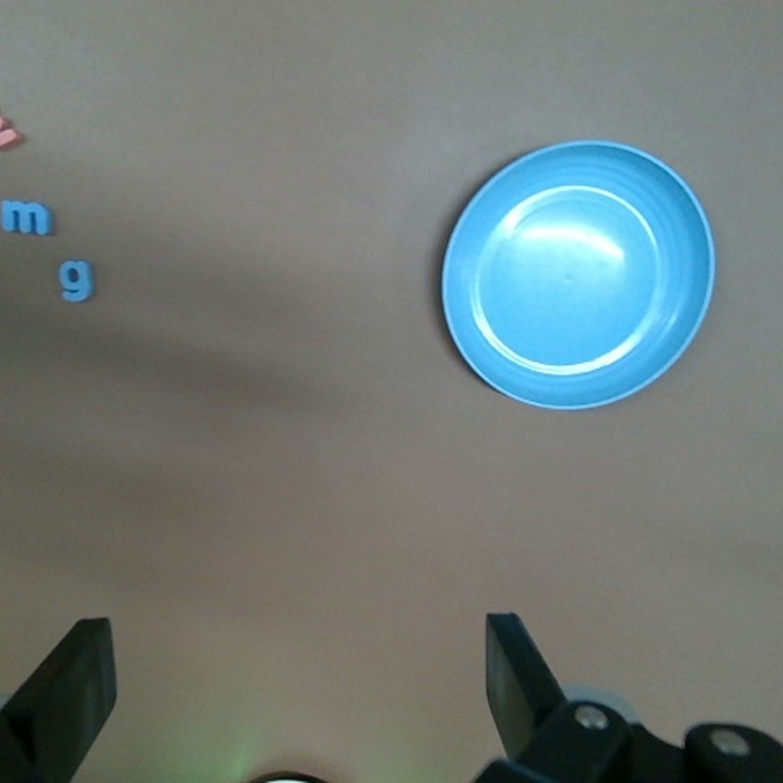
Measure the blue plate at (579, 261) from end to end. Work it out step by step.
Actual size ≈ 19.7 cm
Edges: (442, 274), (713, 274)
Apparent size = 713 - 442 = 271 px
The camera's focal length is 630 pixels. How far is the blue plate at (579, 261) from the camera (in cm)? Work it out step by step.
Depth = focal length * actual size / apparent size = 630 * 19.7 / 271 = 45.8 cm
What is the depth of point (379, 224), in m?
0.488
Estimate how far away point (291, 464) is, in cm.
54.5
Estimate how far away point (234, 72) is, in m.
0.467
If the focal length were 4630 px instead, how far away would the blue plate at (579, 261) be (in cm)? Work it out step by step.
Depth = focal length * actual size / apparent size = 4630 * 19.7 / 271 = 336.6 cm
